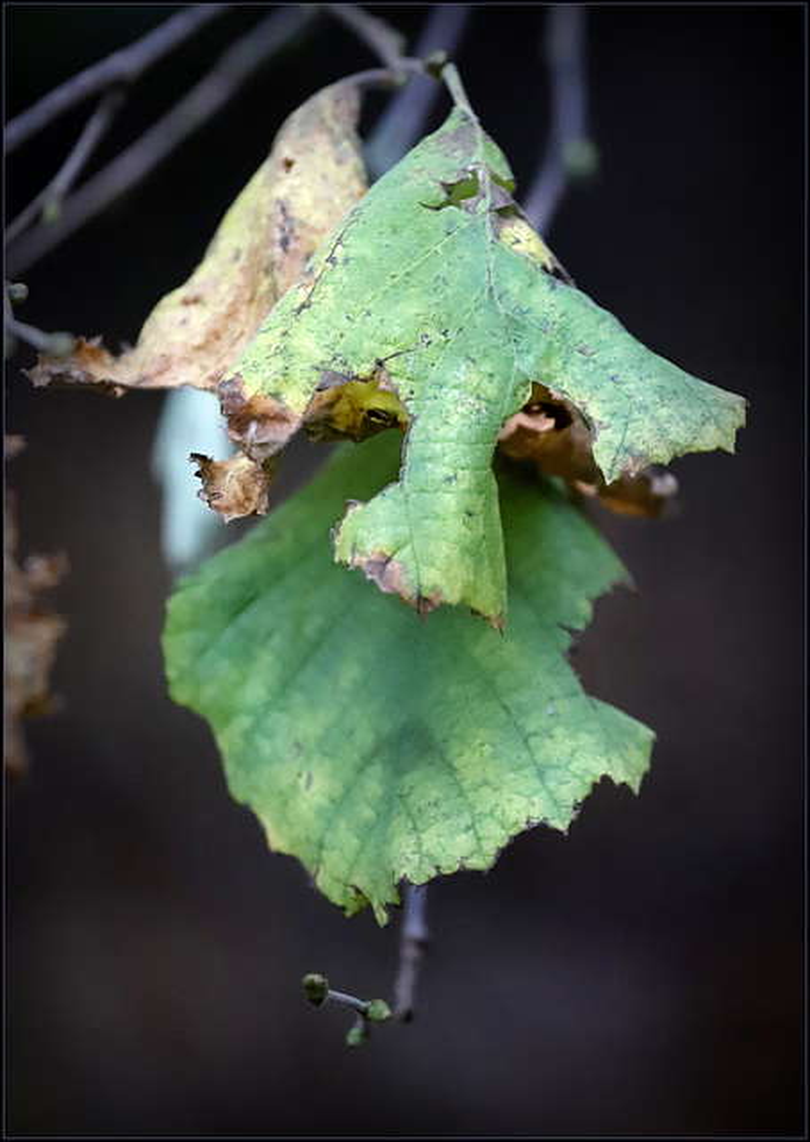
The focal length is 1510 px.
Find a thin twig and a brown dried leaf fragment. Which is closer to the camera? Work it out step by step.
Thin twig: pixel (411, 950), depth ≈ 28.7 cm
Brown dried leaf fragment: pixel (239, 261), depth ≈ 24.9 cm
Comparison: 24.9 < 28.7
Answer: brown dried leaf fragment
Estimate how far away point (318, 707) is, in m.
0.240
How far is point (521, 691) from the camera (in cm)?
22.8
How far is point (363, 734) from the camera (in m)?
0.234
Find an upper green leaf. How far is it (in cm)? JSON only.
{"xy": [457, 364], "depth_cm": 21.3}
